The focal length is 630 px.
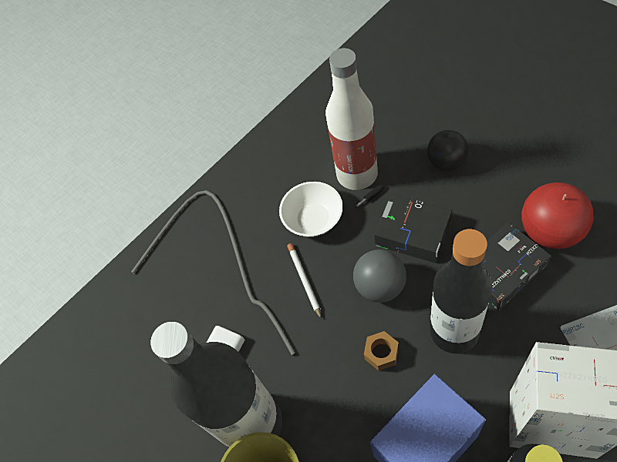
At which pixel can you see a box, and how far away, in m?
(429, 427), 0.640 m

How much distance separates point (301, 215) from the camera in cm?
88.5

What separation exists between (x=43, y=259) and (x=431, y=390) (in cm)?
154.5

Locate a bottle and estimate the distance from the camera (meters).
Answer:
(461, 295), 0.630 meters

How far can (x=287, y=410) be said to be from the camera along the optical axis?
0.759 m

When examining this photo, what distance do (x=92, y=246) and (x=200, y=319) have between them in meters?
1.174

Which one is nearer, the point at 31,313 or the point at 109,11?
the point at 31,313

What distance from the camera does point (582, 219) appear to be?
755 millimetres

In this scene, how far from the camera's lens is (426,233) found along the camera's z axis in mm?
814

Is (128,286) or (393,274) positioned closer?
(393,274)

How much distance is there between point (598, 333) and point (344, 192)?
37.4 cm

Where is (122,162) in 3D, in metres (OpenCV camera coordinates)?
(-0.603, -0.224, 2.035)

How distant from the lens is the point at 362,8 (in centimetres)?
222.5

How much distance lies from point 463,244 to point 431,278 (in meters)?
0.243

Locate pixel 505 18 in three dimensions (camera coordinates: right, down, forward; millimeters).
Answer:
(320, -346, 1020)

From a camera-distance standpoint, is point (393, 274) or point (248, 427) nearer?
point (248, 427)

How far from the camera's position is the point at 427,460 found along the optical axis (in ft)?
2.053

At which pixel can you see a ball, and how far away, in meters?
(379, 276), 0.759 meters

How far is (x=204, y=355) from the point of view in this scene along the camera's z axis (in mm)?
538

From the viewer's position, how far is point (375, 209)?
2.884 feet
